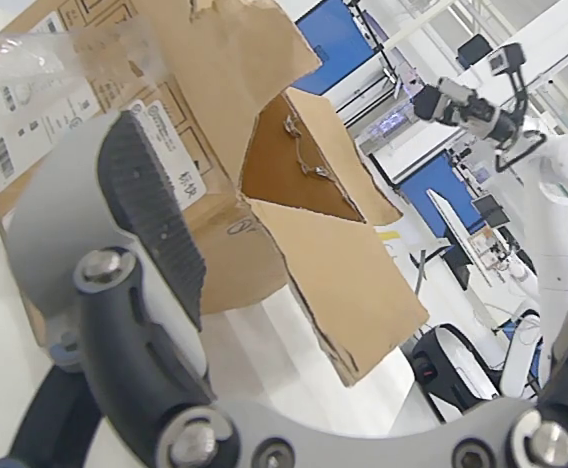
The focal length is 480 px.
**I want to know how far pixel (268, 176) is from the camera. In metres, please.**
0.616 metres.

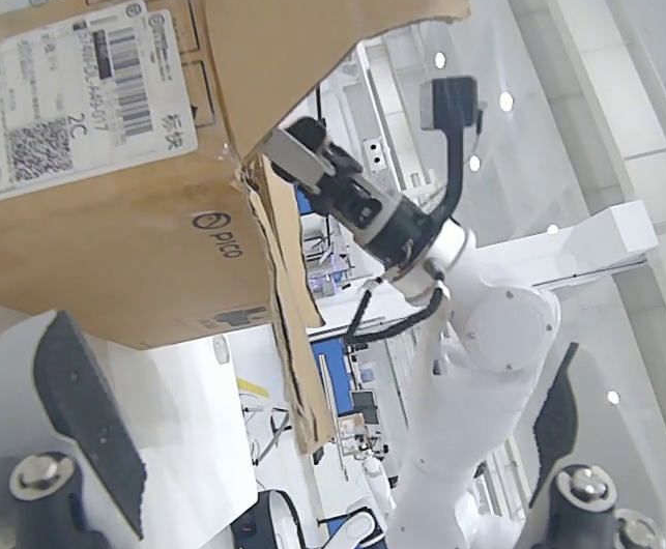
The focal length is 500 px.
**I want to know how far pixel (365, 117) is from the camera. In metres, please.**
7.162 metres.

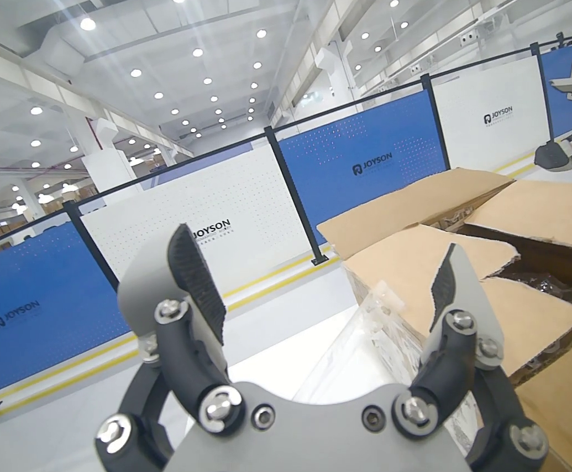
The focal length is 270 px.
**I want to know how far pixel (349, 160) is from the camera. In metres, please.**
2.189 metres.

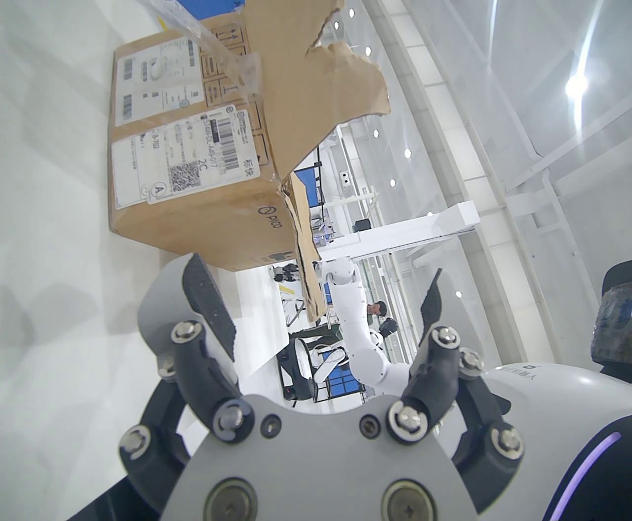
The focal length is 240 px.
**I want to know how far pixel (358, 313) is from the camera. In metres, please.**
0.727 metres.

